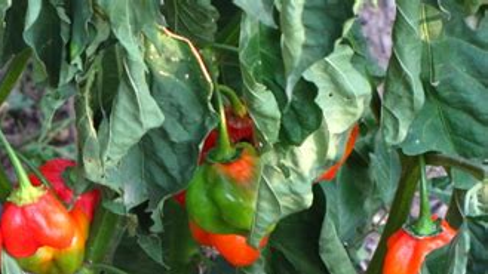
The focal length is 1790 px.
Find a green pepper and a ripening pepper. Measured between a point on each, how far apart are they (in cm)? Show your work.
Green pepper: at (224, 191), depth ~ 75.5 cm
Ripening pepper: at (80, 233), depth ~ 79.7 cm
Gap across the image ~ 6.4 cm
Depth gap = 79.7 - 75.5 = 4.2 cm
Total distance = sqrt(gap across the image**2 + depth gap**2) = sqrt(6.4**2 + 4.2**2) = 7.7 cm
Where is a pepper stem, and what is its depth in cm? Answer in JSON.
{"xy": [17, 165], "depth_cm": 73.1}
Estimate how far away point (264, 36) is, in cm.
66.8
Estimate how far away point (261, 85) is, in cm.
66.8
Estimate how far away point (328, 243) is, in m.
0.79
